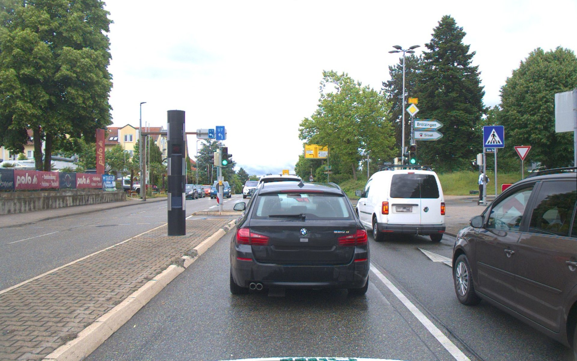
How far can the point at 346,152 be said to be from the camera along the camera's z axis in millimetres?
55629

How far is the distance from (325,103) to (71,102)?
90.6 feet

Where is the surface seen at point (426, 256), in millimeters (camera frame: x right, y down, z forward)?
(2698, 1520, 9837)

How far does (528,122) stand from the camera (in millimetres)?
51179

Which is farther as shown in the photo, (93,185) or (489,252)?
(93,185)

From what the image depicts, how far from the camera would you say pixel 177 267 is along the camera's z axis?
25.9 ft

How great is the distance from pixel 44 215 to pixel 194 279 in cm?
1847

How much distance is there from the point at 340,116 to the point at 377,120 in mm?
4295

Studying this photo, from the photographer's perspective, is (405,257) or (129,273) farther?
(405,257)

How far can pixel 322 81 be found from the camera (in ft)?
183

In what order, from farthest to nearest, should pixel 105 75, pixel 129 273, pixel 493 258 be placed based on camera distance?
pixel 105 75 → pixel 129 273 → pixel 493 258

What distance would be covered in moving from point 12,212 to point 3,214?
0.69 meters

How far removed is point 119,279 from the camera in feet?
22.3

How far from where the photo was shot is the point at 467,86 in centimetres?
5808

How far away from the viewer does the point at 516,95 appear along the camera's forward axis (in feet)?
174

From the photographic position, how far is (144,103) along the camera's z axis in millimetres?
45927

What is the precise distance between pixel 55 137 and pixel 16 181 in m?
20.8

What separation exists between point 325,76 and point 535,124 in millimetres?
23033

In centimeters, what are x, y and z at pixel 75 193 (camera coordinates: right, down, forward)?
(-1378, 98, 3071)

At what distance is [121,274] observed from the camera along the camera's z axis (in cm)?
715

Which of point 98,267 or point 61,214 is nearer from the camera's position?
point 98,267

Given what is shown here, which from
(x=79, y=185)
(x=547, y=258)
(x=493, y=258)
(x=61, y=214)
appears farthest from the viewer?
(x=79, y=185)

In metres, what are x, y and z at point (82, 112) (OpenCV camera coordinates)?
(-15.84, -4.69, 36.49)
